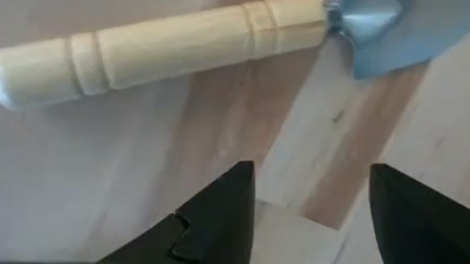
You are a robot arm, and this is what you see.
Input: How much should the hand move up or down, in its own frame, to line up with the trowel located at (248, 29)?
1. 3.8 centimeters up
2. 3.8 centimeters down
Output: 1.
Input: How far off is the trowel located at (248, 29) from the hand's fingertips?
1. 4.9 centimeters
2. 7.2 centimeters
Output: 1.
